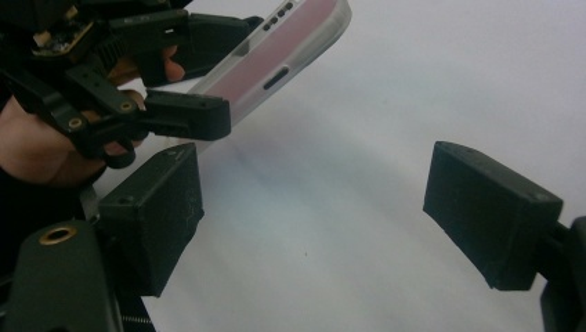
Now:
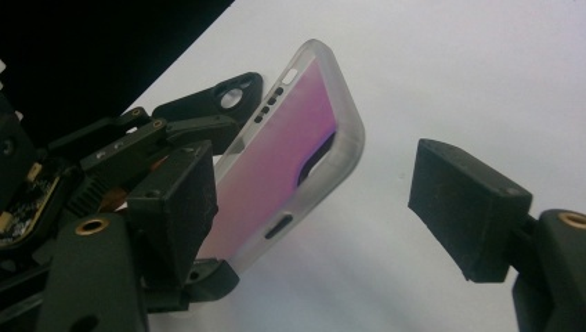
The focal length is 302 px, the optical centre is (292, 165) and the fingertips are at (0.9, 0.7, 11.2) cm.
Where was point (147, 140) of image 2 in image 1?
[169, 22]
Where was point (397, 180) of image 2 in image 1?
[380, 104]
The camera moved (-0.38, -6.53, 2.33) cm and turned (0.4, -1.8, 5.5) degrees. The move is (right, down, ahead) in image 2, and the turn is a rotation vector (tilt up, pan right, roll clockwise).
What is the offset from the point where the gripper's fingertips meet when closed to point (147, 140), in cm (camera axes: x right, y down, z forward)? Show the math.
Match in image 1: (169, 22)
Lens distortion: small
Corrected for the turn = (169, 22) rotated by (-0.4, 1.8, -5.5) degrees = (168, 38)
Shift in y = 38 - 140 = -102 px
Pixels from centre = 38 - 165 = -127 px
Depth = (focal length · move down - pixels from centre · move ahead) / shift = (302 · (-6.53) - (-127) · 2.33) / (-102) = (-1972.06 - (-295.91)) / (-102) = -1676.15 / (-102) = 16.4 cm
Right of the camera = (x - centre x) · depth / focal length = (147 - 292) · 16.4 / 302 = -7.9 cm
Down from the camera = (y - centre y) · depth / focal length = (140 - 165) · 16.4 / 302 = -1.4 cm
Offset = (right, down, depth) - fingertips = (-7.9, -1.4, 16.4) - (0.9, 0.7, 11.2) = (-8.8, -2.1, 5.2) cm
Would the fingertips close on that exact spot? no
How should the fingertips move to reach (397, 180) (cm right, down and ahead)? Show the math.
Match in image 1: (380, 104)
Lens distortion: small
Corrected for the turn = (380, 104) rotated by (-0.4, 1.8, -5.5) degrees = (384, 97)
Shift in y = 97 - 180 = -83 px
Pixels from centre = 97 - 165 = -68 px
Depth = (focal length · move down - pixels from centre · move ahead) / shift = (302 · (-6.53) - (-68) · 2.33) / (-83) = (-1972.06 - (-158.44)) / (-83) = -1813.62 / (-83) = 21.9 cm
Right of the camera = (x - centre x) · depth / focal length = (397 - 292) · 21.9 / 302 = 7.6 cm
Down from the camera = (y - centre y) · depth / focal length = (180 - 165) · 21.9 / 302 = 1.1 cm
Offset = (right, down, depth) - fingertips = (7.6, 1.1, 21.9) - (0.9, 0.7, 11.2) = (6.7, 0.4, 10.7) cm
Would the fingertips close on that exact spot? no
